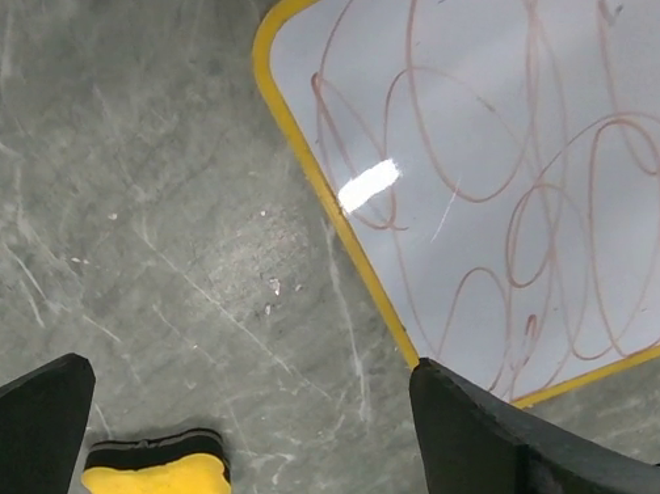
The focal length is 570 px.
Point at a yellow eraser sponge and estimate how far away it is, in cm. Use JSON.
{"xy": [167, 472], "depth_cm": 27.8}
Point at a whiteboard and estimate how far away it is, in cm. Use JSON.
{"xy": [560, 135], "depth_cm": 20.9}
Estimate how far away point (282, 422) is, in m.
0.286
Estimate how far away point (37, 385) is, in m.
0.116
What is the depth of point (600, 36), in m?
0.191
